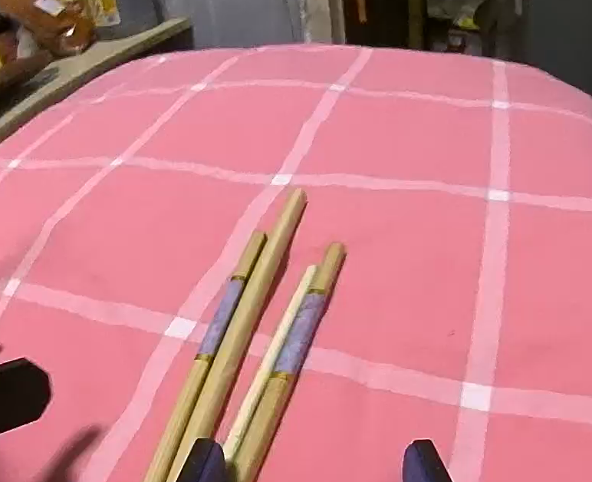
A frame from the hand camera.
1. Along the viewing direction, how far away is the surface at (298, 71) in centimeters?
34.5 cm
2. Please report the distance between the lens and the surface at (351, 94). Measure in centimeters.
30.3 cm
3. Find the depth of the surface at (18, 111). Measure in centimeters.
48.8 cm
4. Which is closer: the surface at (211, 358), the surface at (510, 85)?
the surface at (211, 358)
